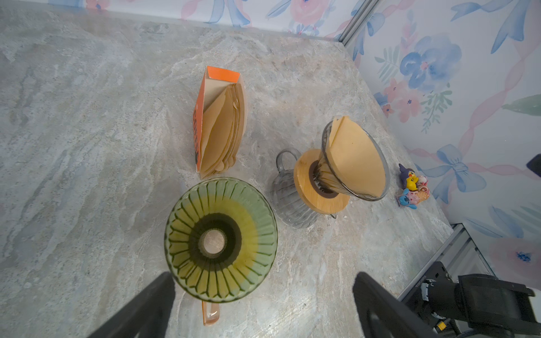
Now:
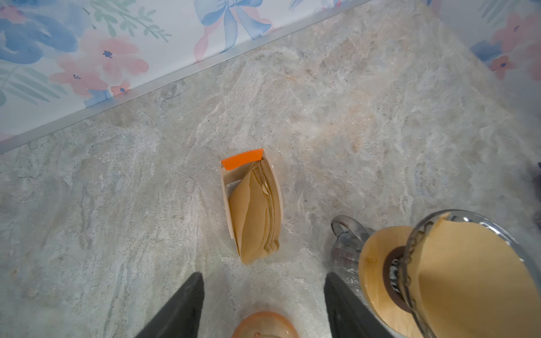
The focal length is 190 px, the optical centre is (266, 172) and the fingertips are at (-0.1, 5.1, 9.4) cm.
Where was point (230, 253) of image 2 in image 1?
[187, 167]
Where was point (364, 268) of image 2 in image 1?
[297, 166]
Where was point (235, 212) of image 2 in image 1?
[207, 117]
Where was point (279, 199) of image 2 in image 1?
[244, 119]
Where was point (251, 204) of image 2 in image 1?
[222, 111]
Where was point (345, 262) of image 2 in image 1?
[282, 191]
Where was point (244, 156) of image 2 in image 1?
[225, 72]
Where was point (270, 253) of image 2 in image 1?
[226, 169]
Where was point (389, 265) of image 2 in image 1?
[312, 171]
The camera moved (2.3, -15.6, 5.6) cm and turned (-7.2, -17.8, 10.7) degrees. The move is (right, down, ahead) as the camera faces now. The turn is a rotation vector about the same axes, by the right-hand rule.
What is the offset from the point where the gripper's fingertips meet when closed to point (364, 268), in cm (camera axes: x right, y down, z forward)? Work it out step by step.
Same point in image 1: (297, 166)
Lens distortion: small
Corrected for the turn = (297, 166) rotated by (7.2, 17.8, -10.7) degrees = (359, 127)
Shift in y = 127 - 268 = -141 px
Pixels from centre = 127 - 172 = -45 px
Depth = (focal length × move down - pixels from centre × move ahead) / shift = (190 × (-15.6) - (-45) × 5.6) / (-141) = (-2964 - (-252)) / (-141) = -2712 / (-141) = 19.2 cm
Right of the camera ≈ 10.0 cm
Down from the camera ≈ 9.0 cm
From the fingertips = (right, down, depth) - fingertips = (10.0, 9.0, 19.2) - (-0.1, 5.1, 9.4) = (10.1, 3.9, 9.8) cm
Between the fingers? no
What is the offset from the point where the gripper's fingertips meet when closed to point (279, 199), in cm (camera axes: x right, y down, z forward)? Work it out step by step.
Same point in image 1: (244, 119)
Lens distortion: small
Corrected for the turn = (244, 119) rotated by (7.2, 17.8, -10.7) degrees = (291, 92)
Shift in y = 92 - 199 = -107 px
Pixels from centre = 92 - 172 = -80 px
Depth = (focal length × move down - pixels from centre × move ahead) / shift = (190 × (-15.6) - (-80) × 5.6) / (-107) = (-2964 - (-448)) / (-107) = -2516 / (-107) = 23.5 cm
Right of the camera ≈ 1.6 cm
Down from the camera ≈ 3.1 cm
From the fingertips = (right, down, depth) - fingertips = (1.6, 3.1, 23.5) - (-0.1, 5.1, 9.4) = (1.7, -2.0, 14.1) cm
Between the fingers? no
